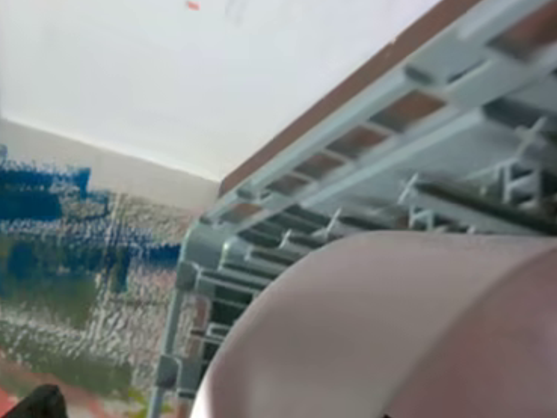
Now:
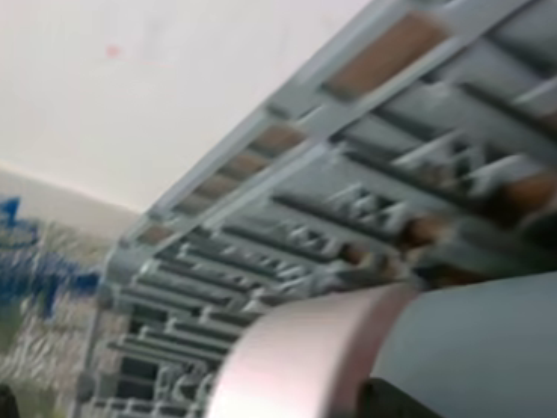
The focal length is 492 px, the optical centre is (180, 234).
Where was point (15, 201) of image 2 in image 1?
[86, 172]
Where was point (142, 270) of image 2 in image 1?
[225, 249]
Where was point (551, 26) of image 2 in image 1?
out of view
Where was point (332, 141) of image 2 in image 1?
[490, 107]
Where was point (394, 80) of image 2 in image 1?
out of view
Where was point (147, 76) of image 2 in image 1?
[229, 33]
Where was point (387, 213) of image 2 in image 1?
out of view
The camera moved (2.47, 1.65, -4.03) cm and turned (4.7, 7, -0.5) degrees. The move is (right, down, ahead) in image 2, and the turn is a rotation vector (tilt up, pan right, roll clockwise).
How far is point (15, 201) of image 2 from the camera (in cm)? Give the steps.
In image 1: (86, 172)
Lens distortion: small
Corrected for the turn = (86, 172) rotated by (-4.7, -7, 0.5) degrees = (23, 210)
Parallax in y = 210 - 201 = 9 px, too small to triangulate
Estimated depth ≈ 75.6 cm
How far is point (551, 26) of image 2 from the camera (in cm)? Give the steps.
In image 1: out of view, so can't triangulate
Estimated depth ≈ 18.6 cm
